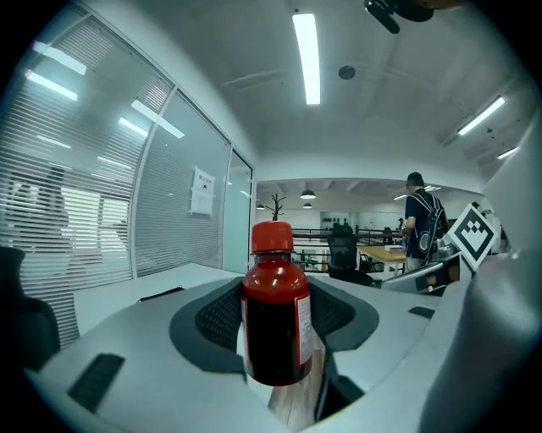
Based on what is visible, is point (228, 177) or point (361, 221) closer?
point (228, 177)

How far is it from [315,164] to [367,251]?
186.5cm

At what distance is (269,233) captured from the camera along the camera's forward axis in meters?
0.077

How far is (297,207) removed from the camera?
4173mm

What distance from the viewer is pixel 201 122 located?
1.092 meters

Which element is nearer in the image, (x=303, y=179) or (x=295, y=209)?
(x=303, y=179)

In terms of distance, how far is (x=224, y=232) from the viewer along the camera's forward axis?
1.634 metres

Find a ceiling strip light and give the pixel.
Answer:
(306, 52)

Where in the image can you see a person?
[420, 224]

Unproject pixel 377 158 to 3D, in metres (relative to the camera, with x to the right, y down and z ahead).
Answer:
(2.196, -1.205, 2.079)

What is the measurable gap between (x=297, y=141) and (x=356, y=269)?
9.118 ft

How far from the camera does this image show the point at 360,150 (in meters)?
2.190

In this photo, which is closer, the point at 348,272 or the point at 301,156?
the point at 348,272

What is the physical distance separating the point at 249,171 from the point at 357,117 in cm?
281.1

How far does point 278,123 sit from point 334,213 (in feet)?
10.022

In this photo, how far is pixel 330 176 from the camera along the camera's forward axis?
7.622 feet

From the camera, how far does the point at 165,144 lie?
763 mm

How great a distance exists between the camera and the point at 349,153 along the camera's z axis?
2251 mm

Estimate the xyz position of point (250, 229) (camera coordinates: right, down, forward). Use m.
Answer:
(-0.423, 0.265, 2.487)
